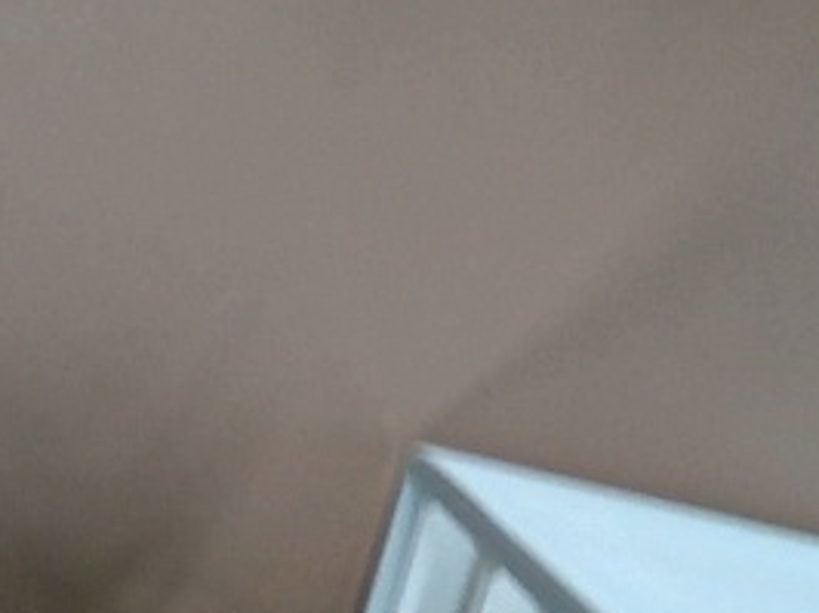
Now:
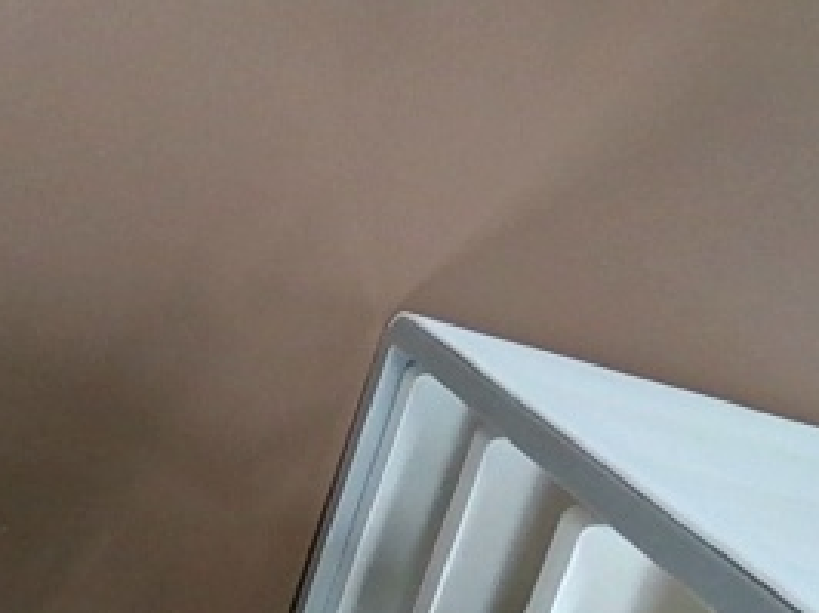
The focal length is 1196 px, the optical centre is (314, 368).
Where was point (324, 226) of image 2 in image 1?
[344, 367]
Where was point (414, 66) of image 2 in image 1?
[423, 220]
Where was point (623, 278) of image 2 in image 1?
[627, 406]
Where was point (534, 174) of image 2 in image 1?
[539, 313]
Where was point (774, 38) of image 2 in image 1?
[762, 182]
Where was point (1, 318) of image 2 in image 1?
[49, 459]
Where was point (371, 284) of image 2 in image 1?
[389, 419]
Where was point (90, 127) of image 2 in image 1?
[128, 286]
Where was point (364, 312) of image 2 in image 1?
[383, 444]
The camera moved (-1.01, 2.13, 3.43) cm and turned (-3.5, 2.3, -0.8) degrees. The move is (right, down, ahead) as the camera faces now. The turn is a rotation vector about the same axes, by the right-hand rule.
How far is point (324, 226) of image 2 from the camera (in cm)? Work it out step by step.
In image 1: (344, 367)
Lens distortion: small
Corrected for the turn = (344, 367) rotated by (3.5, -2.3, 0.8) degrees = (297, 294)
Shift in y = 294 - 226 = 68 px
Pixels from centre = 294 - 368 = -74 px
Depth = (focal length * move down - pixels from centre * move ahead) / shift = (1196 * 2.13 - (-74) * 3.43) / 68 = (2547.48 - (-253.82)) / 68 = 2801.3 / 68 = 41.2 cm
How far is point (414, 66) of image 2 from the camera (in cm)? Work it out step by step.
In image 1: (423, 220)
Lens distortion: small
Corrected for the turn = (423, 220) rotated by (3.5, -2.3, 0.8) degrees = (378, 147)
Shift in y = 147 - 66 = 81 px
Pixels from centre = 147 - 368 = -221 px
Depth = (focal length * move down - pixels from centre * move ahead) / shift = (1196 * 2.13 - (-221) * 3.43) / 81 = (2547.48 - (-758.03)) / 81 = 3305.51 / 81 = 40.8 cm
